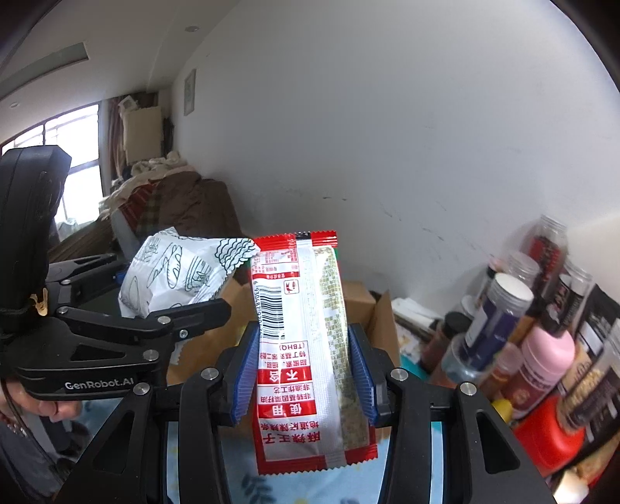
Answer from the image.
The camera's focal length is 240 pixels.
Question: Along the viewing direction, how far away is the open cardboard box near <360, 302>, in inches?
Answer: About 15.2 in from the camera.

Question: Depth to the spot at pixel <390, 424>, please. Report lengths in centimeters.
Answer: It's about 6.3 cm away.

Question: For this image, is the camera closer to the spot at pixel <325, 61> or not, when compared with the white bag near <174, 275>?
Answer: no

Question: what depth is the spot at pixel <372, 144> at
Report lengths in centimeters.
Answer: About 48.7 cm from the camera.

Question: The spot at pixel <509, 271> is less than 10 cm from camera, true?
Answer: no

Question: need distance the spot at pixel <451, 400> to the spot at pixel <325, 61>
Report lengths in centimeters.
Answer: The distance is about 74.3 cm.

